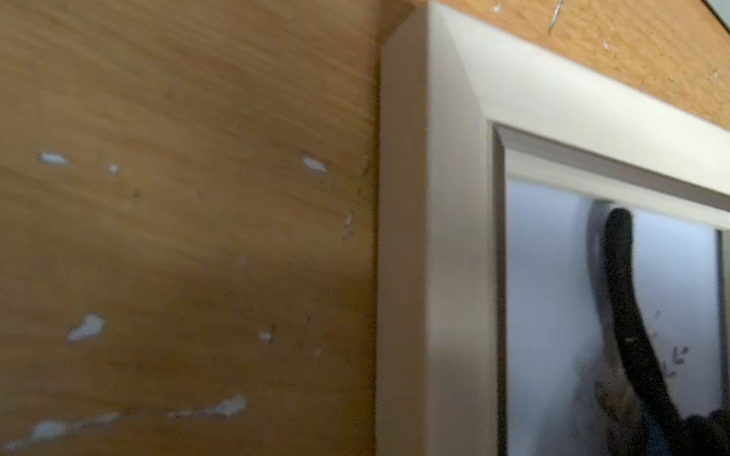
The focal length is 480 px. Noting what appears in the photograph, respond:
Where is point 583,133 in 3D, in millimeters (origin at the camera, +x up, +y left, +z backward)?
(21, -52, -111)

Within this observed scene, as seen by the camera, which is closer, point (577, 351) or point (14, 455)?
point (14, 455)

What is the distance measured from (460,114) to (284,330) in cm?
5.2

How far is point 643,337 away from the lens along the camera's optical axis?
11.4cm

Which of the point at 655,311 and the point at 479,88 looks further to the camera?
the point at 655,311

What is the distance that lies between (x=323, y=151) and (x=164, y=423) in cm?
5.6

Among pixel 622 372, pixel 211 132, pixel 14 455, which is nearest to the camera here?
pixel 14 455

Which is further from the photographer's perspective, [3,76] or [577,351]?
[577,351]

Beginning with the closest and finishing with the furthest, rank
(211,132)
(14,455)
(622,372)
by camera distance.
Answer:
1. (14,455)
2. (211,132)
3. (622,372)

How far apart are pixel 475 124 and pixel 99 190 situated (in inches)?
2.66

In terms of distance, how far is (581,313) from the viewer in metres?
0.12

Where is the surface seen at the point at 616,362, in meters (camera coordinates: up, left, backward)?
(-0.034, -0.068, -0.118)

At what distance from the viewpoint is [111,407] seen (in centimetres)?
8.0

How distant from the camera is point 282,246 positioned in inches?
3.78

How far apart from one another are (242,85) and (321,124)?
0.02m

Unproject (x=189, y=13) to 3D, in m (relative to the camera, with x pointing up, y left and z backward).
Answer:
(0.035, 0.031, -0.097)

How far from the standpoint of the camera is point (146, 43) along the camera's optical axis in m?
0.09

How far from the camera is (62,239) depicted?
83 millimetres

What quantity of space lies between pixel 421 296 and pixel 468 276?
10mm

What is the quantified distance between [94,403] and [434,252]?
0.06 meters

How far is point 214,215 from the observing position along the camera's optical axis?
0.303ft

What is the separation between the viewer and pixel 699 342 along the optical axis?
5.26 inches

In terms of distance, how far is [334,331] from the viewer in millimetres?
97
